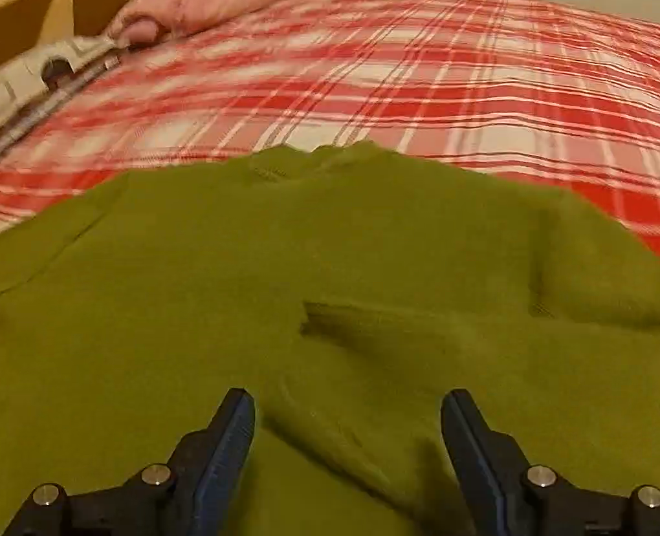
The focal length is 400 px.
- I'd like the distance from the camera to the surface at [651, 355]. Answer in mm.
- 121 millimetres
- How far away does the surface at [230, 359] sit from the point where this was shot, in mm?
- 167 millimetres
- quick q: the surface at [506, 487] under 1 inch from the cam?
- nope
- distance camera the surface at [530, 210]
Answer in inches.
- 7.2 inches
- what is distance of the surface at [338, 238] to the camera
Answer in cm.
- 20.6 centimetres
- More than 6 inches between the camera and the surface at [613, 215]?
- yep
